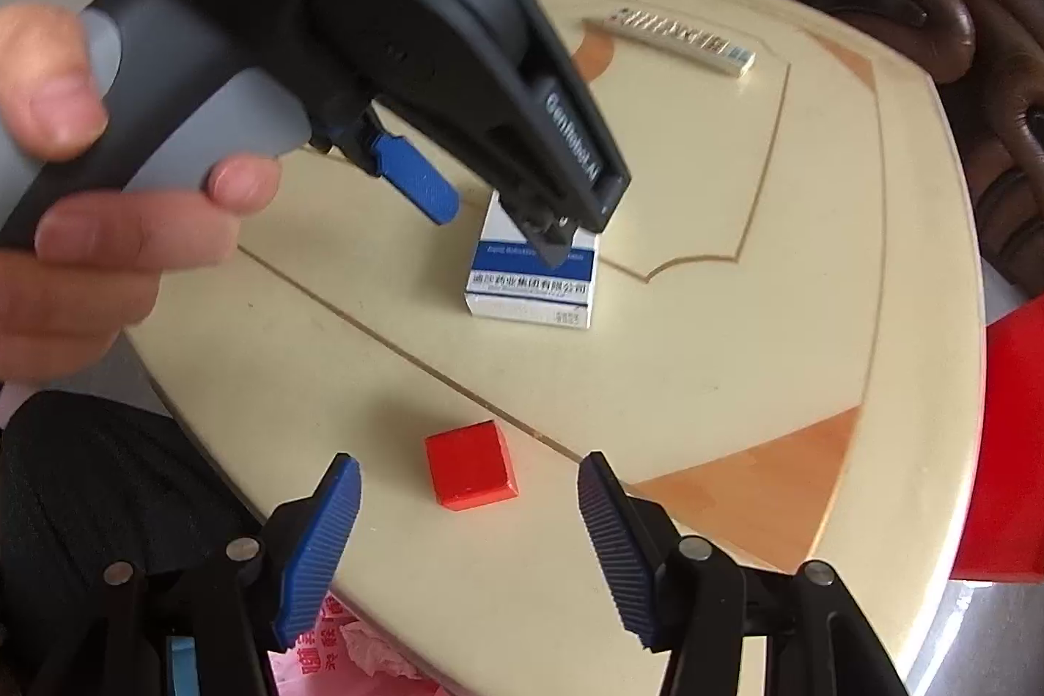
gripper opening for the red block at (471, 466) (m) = 0.03
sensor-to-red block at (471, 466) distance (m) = 0.17
